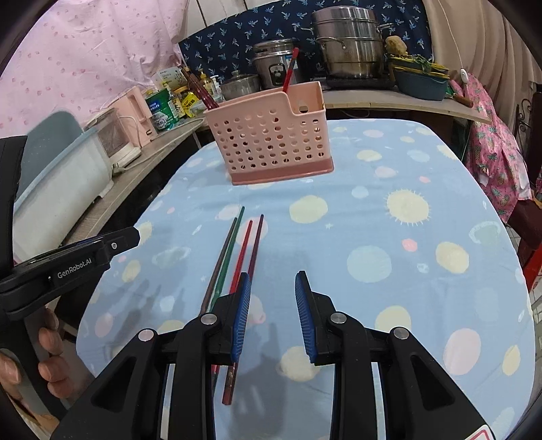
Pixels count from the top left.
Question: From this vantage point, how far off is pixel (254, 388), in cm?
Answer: 14.7 centimeters from the camera.

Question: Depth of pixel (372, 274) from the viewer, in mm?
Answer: Maybe 196 millimeters.

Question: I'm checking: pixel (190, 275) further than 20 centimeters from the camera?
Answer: Yes.

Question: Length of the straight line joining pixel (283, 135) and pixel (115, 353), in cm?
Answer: That's roughly 40.6 centimeters.

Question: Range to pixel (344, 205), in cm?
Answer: It's 27.3 centimeters away.

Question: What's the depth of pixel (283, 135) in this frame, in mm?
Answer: That's 298 millimeters.

